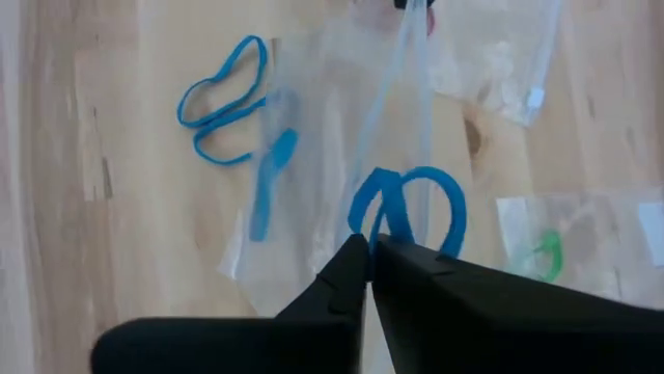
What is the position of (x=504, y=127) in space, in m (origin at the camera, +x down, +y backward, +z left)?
(-0.045, -0.244, -0.125)

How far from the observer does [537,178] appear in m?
0.243

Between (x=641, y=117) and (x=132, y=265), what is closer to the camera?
(x=132, y=265)

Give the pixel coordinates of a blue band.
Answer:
[408,206]

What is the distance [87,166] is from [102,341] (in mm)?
231

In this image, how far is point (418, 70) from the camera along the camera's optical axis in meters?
0.241

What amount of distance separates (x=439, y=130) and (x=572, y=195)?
110 millimetres

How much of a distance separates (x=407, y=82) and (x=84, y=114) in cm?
22.1

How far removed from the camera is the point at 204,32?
231 mm

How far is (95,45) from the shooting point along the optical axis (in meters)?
0.225

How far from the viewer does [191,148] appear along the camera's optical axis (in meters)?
0.225

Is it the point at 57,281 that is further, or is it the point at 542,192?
the point at 542,192

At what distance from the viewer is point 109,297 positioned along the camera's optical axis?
21.5 centimetres

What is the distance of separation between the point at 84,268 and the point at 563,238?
329 mm

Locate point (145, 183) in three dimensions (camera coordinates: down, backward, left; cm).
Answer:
(-0.4, -22.1, 12.4)

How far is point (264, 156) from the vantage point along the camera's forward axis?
228 millimetres

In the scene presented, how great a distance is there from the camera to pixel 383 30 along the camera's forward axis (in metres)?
0.240
